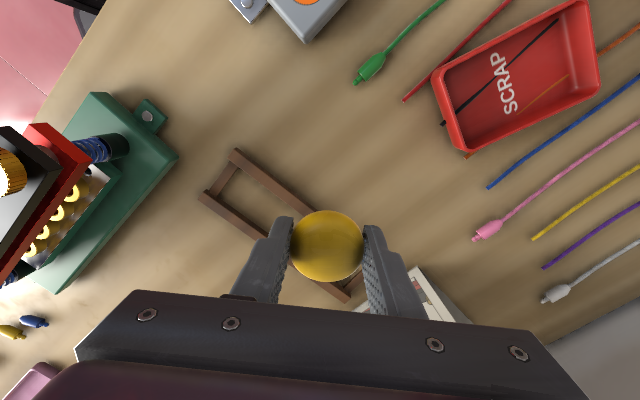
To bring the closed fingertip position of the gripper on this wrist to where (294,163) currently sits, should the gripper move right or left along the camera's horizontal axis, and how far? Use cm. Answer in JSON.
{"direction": "left", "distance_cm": 3.0}

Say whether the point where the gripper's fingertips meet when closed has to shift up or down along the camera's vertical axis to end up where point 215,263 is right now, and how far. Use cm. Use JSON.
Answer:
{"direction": "down", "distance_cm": 5.2}

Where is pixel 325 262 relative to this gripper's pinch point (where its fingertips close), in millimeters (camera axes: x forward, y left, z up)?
(-20, 1, -12)

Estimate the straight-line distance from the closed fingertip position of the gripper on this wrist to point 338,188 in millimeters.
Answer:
115

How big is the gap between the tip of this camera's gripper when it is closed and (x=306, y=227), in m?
0.03

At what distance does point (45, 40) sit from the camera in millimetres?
953

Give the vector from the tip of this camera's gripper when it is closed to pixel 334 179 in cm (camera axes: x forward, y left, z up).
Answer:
(10.6, -1.0, 4.2)

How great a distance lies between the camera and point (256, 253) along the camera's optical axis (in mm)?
118

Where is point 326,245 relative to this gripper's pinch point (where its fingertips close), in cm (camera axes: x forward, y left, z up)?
(-2.3, 0.1, -0.2)

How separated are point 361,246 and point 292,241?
0.122 ft

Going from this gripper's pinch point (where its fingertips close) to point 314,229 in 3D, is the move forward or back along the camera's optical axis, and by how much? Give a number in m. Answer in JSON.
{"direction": "back", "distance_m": 0.024}

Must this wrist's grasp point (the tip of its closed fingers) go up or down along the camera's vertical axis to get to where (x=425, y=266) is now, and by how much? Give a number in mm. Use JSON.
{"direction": "down", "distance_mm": 53}

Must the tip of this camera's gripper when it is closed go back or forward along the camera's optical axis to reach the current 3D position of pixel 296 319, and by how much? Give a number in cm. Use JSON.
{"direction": "back", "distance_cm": 9.3}

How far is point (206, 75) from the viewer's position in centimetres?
23.9

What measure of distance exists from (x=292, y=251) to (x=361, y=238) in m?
0.04

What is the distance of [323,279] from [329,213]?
0.123 ft

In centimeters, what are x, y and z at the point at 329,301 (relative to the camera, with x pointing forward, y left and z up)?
(32.2, -1.1, -12.2)

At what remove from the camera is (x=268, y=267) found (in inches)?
4.29

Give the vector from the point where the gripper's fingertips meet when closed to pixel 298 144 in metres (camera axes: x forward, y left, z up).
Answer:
(0.095, 0.025, 0.075)

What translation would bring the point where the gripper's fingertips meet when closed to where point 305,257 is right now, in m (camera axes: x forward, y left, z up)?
(-0.020, 0.012, -0.009)
